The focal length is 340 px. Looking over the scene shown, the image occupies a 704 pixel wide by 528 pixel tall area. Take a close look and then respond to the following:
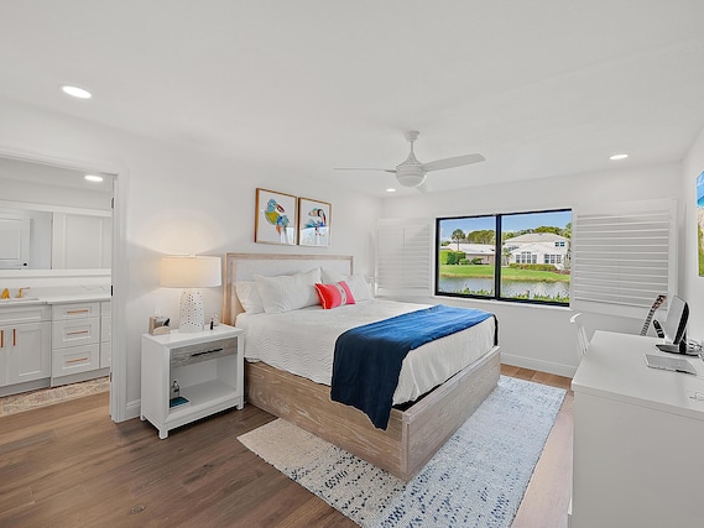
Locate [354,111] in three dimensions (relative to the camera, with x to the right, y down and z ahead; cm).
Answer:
(2, -109, 245)

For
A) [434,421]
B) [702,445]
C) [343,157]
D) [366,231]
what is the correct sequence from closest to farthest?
[702,445] < [434,421] < [343,157] < [366,231]

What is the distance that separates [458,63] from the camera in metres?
1.81

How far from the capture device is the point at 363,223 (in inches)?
213

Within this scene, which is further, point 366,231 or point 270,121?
point 366,231

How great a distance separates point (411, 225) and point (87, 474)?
4450 mm

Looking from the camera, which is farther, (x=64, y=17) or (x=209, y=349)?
(x=209, y=349)

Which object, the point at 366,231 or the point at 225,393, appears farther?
the point at 366,231

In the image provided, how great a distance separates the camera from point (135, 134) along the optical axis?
2.96m

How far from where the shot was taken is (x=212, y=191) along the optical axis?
11.4ft

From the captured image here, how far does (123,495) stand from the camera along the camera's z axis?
2013 mm

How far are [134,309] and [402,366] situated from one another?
92.8 inches

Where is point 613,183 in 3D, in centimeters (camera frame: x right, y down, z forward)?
(291, -90, 373)

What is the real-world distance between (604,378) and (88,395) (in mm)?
4277

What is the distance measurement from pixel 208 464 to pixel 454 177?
380cm

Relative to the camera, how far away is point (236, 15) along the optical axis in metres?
1.51

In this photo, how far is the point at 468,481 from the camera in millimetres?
2143

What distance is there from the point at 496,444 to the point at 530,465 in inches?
11.0

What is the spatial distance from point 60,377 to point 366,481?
344 cm

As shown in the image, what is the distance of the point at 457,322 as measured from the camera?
2.96 m

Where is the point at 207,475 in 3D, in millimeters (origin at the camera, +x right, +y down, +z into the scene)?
(-914, 1342, 2195)

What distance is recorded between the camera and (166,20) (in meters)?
1.55

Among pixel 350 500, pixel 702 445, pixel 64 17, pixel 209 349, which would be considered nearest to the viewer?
pixel 702 445
